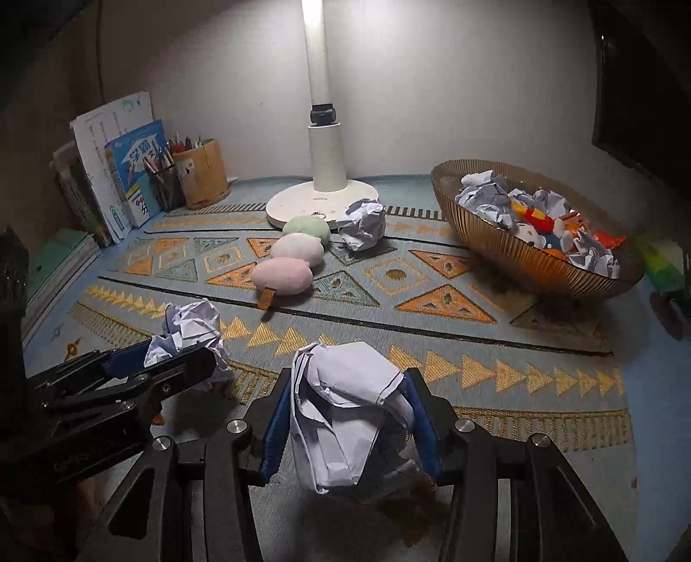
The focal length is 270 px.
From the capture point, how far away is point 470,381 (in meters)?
0.162

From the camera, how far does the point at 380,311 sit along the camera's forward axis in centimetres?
21.2

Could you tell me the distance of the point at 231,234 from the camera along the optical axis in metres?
0.328

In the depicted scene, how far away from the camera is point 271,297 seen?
0.211m

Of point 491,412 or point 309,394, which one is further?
point 491,412

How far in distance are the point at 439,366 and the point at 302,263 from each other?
14.0cm

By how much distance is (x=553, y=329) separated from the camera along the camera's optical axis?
0.184 m

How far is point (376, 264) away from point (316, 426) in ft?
0.633

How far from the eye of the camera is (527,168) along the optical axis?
30.4cm

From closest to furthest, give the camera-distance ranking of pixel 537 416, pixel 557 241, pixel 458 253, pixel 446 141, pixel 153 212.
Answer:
pixel 537 416 < pixel 557 241 < pixel 458 253 < pixel 446 141 < pixel 153 212

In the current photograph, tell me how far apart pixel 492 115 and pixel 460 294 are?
29.4 centimetres

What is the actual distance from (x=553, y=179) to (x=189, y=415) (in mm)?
541

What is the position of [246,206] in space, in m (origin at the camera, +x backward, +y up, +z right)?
(-0.392, 0.164, -0.167)

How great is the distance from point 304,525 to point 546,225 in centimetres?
31.5

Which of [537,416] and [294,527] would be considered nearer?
[294,527]

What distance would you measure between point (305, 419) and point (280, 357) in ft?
0.337

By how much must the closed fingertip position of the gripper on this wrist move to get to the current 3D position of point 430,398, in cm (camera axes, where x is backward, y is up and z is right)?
(4.0, 0.3, 2.8)

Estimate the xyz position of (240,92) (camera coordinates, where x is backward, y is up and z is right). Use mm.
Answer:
(-327, 378, -191)

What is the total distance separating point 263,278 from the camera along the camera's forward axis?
0.707ft

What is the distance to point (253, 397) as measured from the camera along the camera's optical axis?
0.163 metres

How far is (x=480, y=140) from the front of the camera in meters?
0.306

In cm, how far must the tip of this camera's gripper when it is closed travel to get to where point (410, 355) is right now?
6.7

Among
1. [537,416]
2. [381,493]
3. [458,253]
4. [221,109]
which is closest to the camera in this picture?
[381,493]

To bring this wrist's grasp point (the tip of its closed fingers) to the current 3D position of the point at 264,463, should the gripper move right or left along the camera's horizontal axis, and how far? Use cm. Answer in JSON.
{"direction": "left", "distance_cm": 2.5}

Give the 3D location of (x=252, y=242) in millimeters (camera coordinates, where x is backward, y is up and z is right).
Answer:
(-305, 79, -118)

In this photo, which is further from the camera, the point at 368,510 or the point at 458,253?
the point at 458,253

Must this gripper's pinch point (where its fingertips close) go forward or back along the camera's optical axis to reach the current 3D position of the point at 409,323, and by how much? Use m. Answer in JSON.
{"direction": "forward", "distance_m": 0.073}
